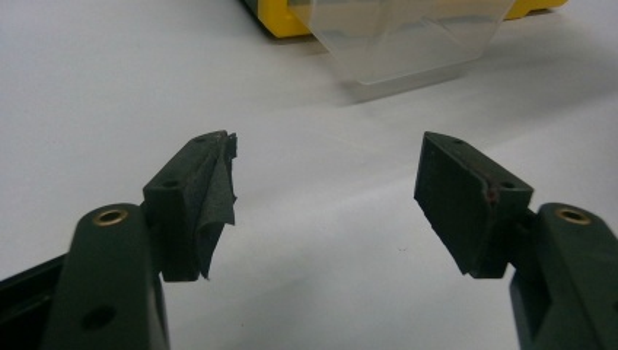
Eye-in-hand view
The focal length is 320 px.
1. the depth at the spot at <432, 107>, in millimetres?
228 mm
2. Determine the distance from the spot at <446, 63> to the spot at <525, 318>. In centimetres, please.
20.0 cm
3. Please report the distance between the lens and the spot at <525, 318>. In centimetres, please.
6.5 cm
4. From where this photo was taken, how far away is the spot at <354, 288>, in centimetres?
13.5 cm
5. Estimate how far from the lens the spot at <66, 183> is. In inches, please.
5.9 in
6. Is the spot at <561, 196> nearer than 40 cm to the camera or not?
yes
